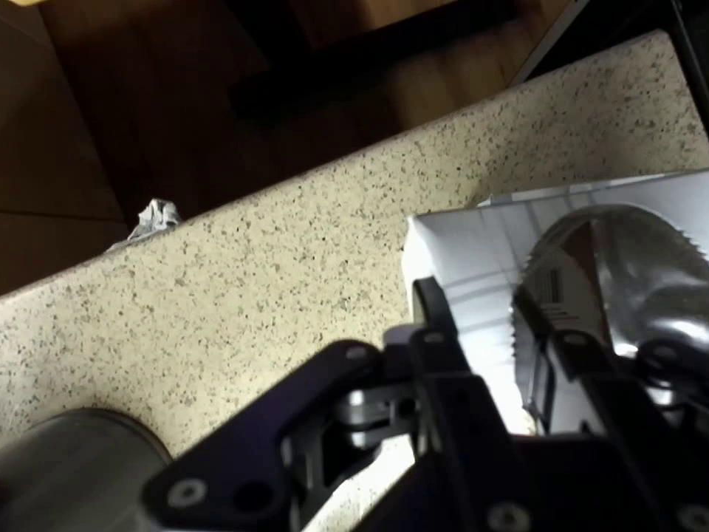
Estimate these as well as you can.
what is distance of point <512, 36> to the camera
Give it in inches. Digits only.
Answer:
48.7
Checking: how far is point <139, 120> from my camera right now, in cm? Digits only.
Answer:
128.4
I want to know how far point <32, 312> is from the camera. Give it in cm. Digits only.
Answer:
46.9
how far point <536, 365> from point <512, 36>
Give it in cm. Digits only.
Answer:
127.3
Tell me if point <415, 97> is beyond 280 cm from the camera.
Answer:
no
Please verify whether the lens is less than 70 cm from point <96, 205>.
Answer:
no
